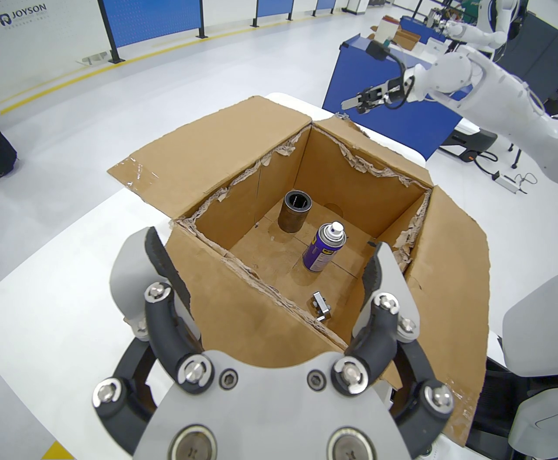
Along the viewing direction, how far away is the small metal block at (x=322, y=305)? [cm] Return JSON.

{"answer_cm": 32.4}

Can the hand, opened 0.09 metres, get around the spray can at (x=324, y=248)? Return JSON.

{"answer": true}

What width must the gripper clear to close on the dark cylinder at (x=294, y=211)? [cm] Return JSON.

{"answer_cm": 4.9}

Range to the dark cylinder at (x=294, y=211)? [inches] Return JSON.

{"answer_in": 14.2}

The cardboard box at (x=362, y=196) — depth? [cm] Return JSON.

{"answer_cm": 39.9}

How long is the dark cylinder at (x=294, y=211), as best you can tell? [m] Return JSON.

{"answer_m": 0.083}

